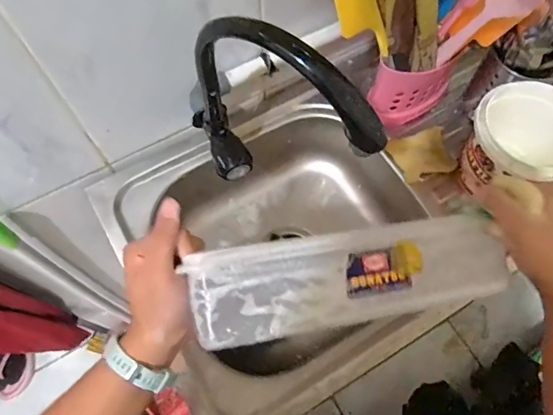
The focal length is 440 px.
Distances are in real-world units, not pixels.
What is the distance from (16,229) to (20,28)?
0.317m

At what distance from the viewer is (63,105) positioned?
0.482 metres

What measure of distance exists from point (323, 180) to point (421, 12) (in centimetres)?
33.3

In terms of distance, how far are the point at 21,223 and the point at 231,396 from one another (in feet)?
1.202

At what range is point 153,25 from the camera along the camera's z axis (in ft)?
1.457

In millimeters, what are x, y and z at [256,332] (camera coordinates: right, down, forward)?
(-14, 90, 316)

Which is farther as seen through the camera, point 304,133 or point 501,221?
point 304,133

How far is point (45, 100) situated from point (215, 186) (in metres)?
0.294

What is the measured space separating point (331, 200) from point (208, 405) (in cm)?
37.2

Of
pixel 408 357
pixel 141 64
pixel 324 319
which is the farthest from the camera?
pixel 408 357

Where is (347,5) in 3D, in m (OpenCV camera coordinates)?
(0.071, -0.201, 0.439)

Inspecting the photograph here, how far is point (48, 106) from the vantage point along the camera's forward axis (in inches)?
18.49

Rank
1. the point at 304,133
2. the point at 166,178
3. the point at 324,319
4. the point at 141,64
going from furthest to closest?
1. the point at 304,133
2. the point at 166,178
3. the point at 141,64
4. the point at 324,319

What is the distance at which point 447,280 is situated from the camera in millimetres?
352

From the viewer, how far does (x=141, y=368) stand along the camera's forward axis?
0.340 metres

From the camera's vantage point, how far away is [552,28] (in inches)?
17.46

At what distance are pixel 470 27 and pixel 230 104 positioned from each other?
326 mm

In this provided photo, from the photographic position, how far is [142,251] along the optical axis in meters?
0.334

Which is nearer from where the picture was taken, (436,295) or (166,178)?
(436,295)

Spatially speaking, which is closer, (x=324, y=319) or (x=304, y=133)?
(x=324, y=319)

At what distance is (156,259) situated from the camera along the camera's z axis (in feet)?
1.057

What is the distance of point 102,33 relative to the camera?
0.431 meters

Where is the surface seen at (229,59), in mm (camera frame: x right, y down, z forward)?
(-59, -186, 555)
